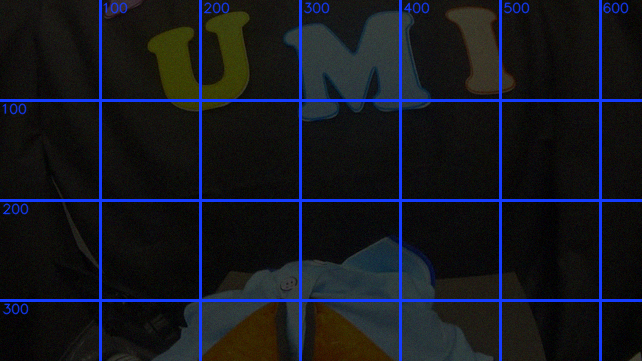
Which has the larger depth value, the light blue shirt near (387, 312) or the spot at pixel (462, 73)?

The spot at pixel (462, 73)

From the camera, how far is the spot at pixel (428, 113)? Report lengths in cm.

72.3cm

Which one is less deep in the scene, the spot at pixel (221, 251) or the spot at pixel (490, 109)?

The spot at pixel (490, 109)

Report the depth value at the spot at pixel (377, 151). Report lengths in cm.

77.9cm

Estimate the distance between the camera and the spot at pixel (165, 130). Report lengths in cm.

79.1cm

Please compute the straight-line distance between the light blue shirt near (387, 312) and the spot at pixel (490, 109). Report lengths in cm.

76.6cm

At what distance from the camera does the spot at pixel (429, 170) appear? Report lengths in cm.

77.4cm

